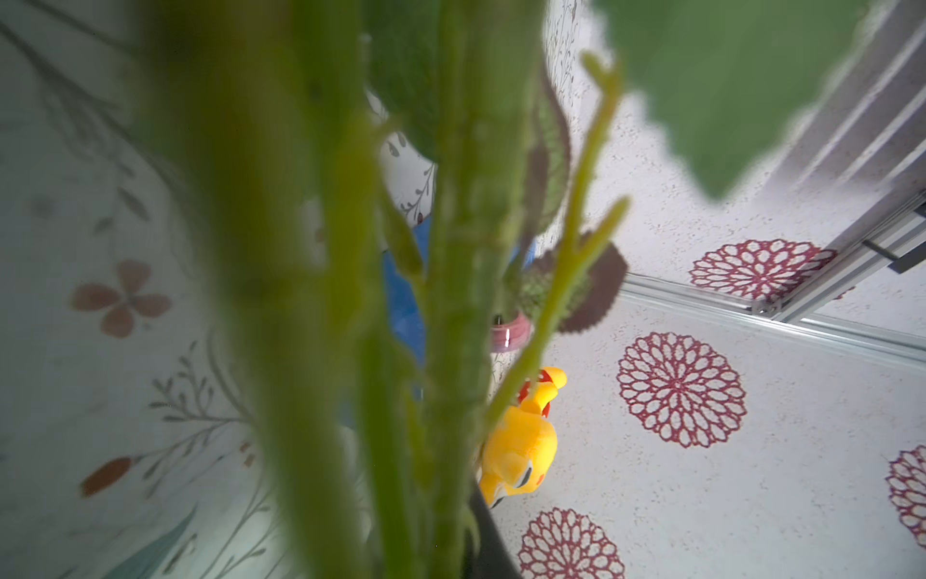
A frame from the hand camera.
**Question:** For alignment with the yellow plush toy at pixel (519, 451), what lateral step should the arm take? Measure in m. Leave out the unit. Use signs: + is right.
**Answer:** 0.092

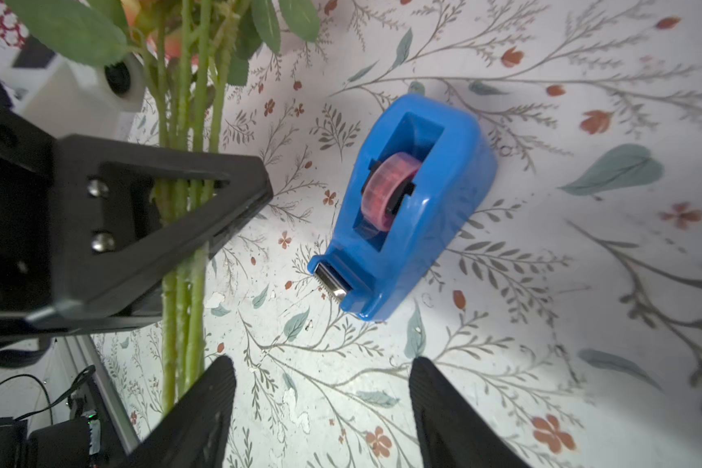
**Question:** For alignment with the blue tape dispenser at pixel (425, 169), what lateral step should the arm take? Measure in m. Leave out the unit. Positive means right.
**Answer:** 0.048

